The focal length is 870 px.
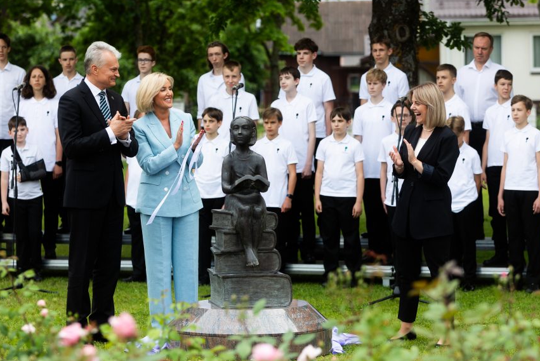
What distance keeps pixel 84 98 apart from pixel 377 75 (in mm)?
4437

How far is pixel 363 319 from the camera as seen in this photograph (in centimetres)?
364

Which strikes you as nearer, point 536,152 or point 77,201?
point 77,201

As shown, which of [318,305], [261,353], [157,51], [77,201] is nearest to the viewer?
[261,353]

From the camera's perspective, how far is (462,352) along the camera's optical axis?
3372 millimetres

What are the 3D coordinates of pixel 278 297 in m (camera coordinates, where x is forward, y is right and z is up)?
(7.34, 0.07, -0.99)

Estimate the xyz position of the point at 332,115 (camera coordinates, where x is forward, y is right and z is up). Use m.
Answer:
(10.11, 0.72, 0.75)

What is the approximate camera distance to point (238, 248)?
7.44 m

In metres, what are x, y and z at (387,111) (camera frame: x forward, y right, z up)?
(10.50, 1.41, 0.83)

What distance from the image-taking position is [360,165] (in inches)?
397

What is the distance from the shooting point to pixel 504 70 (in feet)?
34.5

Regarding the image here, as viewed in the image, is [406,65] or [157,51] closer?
[406,65]

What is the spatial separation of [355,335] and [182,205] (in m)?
1.97

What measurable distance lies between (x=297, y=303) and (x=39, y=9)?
14541mm

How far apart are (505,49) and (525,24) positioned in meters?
1.34

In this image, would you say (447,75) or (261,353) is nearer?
(261,353)

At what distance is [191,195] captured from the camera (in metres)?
7.14

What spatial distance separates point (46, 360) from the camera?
3.50m

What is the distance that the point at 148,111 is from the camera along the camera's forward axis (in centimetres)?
700

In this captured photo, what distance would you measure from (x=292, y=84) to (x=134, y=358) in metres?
7.79

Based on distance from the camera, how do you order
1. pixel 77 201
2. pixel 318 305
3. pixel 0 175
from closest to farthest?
1. pixel 77 201
2. pixel 318 305
3. pixel 0 175

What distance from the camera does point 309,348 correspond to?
3.75 m

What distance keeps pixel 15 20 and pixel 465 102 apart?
13.6 m
